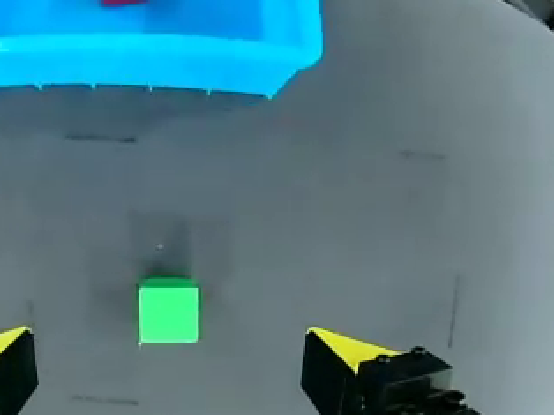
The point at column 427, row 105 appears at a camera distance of 0.25 metres.
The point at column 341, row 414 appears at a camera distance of 0.10 metres.
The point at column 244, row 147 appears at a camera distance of 0.21 metres.
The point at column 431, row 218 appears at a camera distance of 0.25 metres.
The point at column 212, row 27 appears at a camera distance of 0.21 metres.
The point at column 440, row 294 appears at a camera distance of 0.25 metres.
